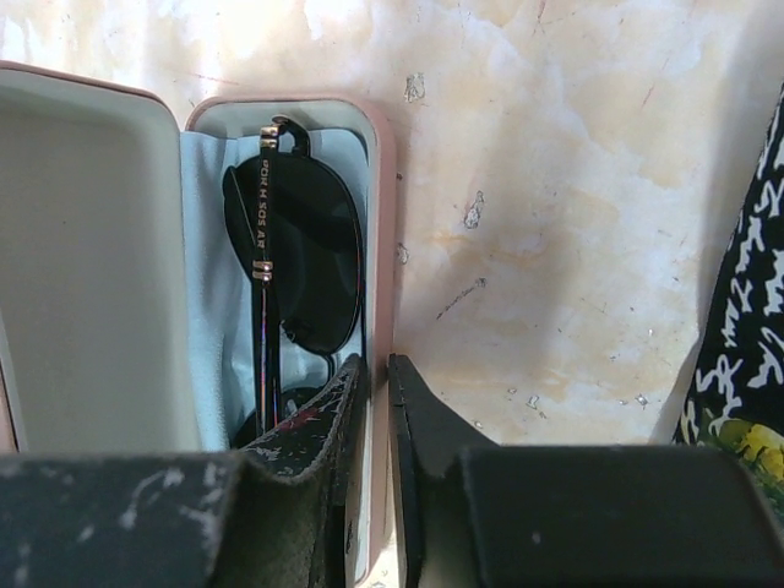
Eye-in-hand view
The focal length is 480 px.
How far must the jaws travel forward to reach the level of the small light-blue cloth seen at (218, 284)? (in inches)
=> about 0.8 in
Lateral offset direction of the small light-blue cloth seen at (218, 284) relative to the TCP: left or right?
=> left
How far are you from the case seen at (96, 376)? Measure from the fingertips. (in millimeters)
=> about 78 mm
